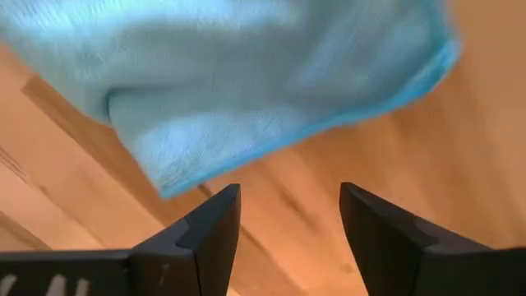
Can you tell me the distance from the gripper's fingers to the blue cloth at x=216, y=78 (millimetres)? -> Something like 63 mm.
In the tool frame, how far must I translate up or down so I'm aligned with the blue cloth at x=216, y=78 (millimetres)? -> You'd move 43 mm up.
